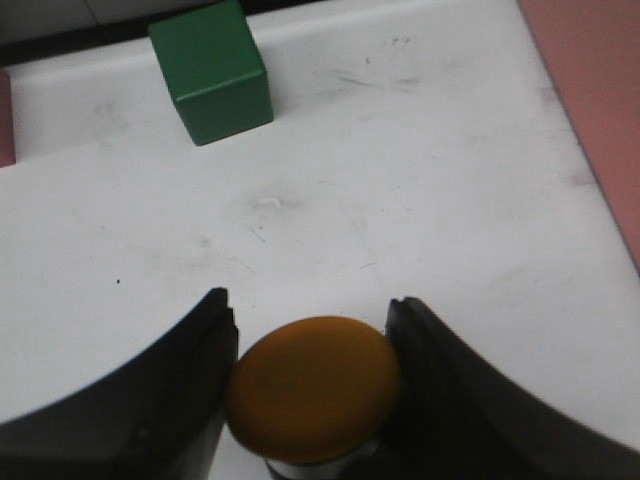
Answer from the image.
Q: What's the distance to the spot at pixel column 247, row 34 from the camera position?
A: 25.0 cm.
Q: Looking at this photo, what's the depth of the spot at pixel column 15, row 143?
A: 28.5 cm.
Q: Need the farther of the spot at pixel column 512, row 318 and the spot at pixel column 179, row 461 from the camera.
A: The spot at pixel column 512, row 318.
Q: Estimate the distance that separates the spot at pixel column 519, row 422 and the spot at pixel column 449, row 249.
A: 20.8 cm.
Q: is the spot at pixel column 519, row 422 behind the spot at pixel column 449, row 249 depth-wise
A: No.
